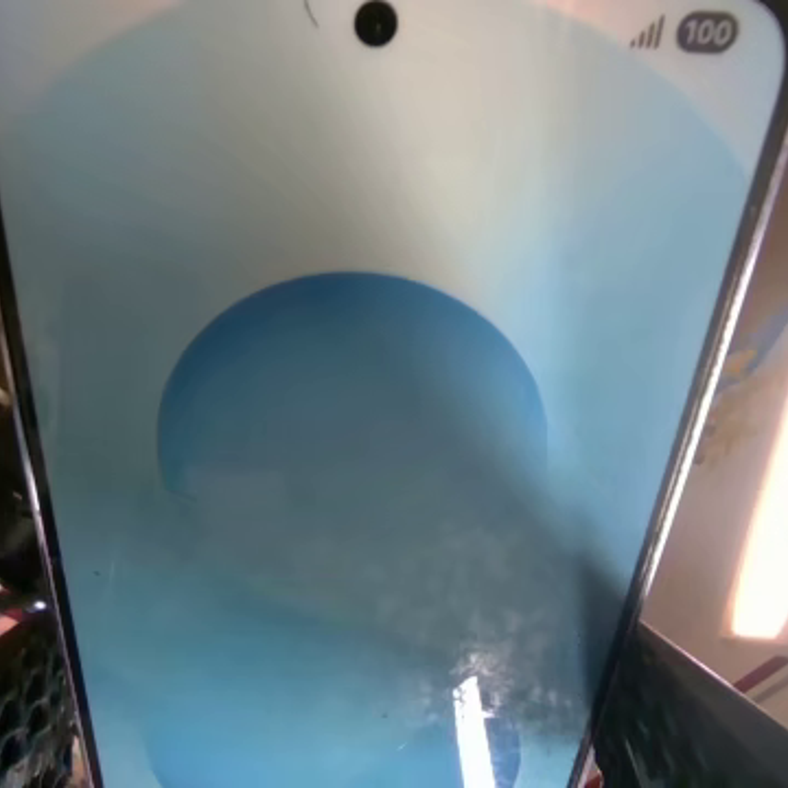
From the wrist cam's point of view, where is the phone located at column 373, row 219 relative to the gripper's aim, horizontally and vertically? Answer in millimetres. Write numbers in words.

Right by four millimetres, up by fifty-nine millimetres.

